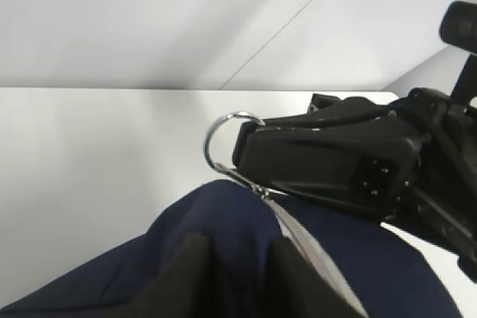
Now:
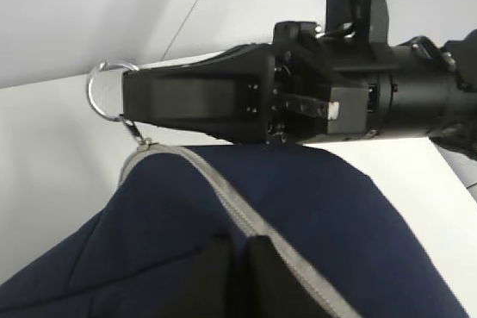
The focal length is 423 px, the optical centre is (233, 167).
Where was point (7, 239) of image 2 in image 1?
[48, 237]
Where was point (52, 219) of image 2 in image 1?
[95, 226]
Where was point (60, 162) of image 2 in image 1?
[113, 170]
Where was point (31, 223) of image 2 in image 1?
[74, 226]
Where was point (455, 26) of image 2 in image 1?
out of view
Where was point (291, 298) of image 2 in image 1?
on the gripper
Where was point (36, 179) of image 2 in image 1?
[87, 183]
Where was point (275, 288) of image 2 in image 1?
on the gripper
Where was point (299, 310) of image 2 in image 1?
on the gripper
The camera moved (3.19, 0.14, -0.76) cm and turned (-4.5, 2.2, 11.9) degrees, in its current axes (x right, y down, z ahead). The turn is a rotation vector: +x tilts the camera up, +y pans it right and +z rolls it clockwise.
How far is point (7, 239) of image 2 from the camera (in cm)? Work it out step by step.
Same point in image 1: (48, 237)
Lens distortion: small
With the camera's turn undone = (48, 237) rotated by (4.5, -2.2, -11.9) degrees = (46, 243)
Disparity in x = 46 − 7 = 39 px
Pixels from centre = 46 − 233 = -187 px
Depth = (focal length × move right − pixels from centre × move ahead) ÷ disparity = (423 × 3.19 − (-187) × (-0.76)) ÷ 39 = (1349.37 − 142.12) ÷ 39 = 1207.25 ÷ 39 = 31.0 cm
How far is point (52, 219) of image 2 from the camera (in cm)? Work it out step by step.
Same point in image 1: (95, 226)
Lens distortion: small
With the camera's turn undone = (95, 226) rotated by (4.5, -2.2, -11.9) degrees = (90, 222)
Disparity in x = 90 − 52 = 38 px
Pixels from centre = 90 − 233 = -143 px
Depth = (focal length × move right − pixels from centre × move ahead) ÷ disparity = (423 × 3.19 − (-143) × (-0.76)) ÷ 38 = (1349.37 − 108.68) ÷ 38 = 1240.69 ÷ 38 = 32.6 cm
